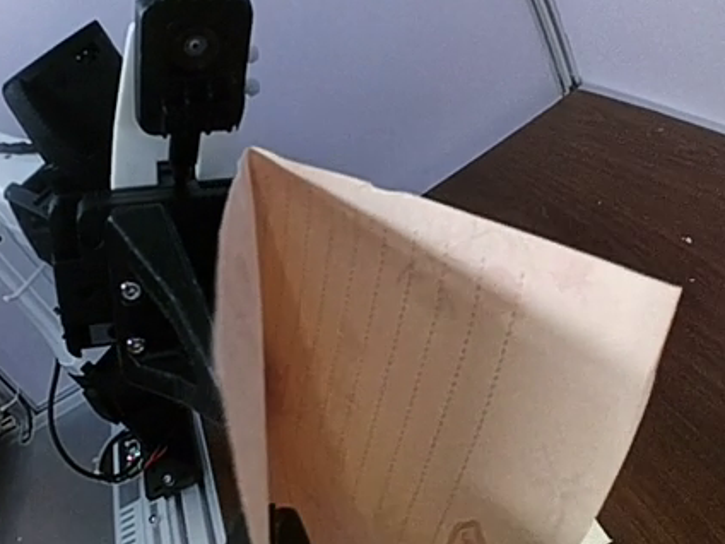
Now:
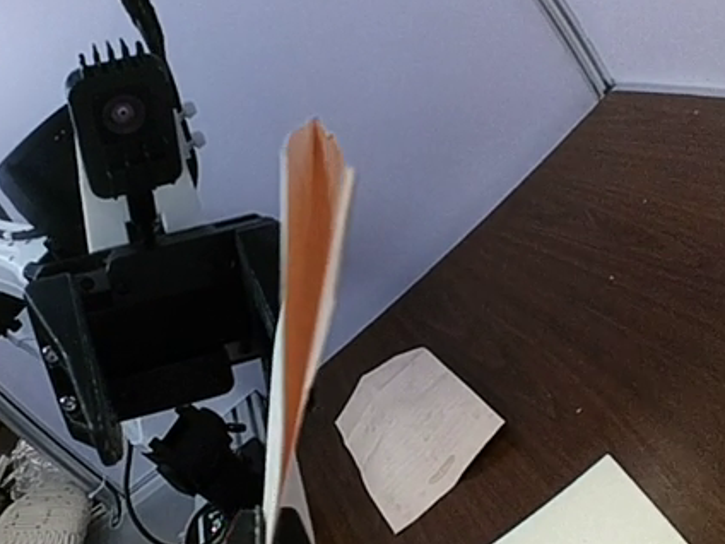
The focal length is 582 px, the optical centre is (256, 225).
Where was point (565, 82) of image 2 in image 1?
[534, 71]
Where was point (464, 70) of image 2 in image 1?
[440, 40]
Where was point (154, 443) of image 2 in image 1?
[87, 367]
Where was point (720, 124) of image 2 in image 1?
[683, 147]
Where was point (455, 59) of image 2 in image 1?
[434, 26]
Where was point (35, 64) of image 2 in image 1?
out of view
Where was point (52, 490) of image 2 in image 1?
out of view
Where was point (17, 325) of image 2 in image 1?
out of view
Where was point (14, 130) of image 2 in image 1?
out of view
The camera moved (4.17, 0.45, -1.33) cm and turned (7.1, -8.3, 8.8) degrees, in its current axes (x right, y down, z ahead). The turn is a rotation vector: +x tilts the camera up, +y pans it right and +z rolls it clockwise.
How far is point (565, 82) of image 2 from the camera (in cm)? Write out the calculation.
Match in image 1: (534, 71)
Lens distortion: too large to triangulate
Estimated depth: about 80.4 cm
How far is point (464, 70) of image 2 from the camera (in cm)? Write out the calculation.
Match in image 1: (440, 40)
Lens distortion: too large to triangulate
Estimated depth: about 77.9 cm
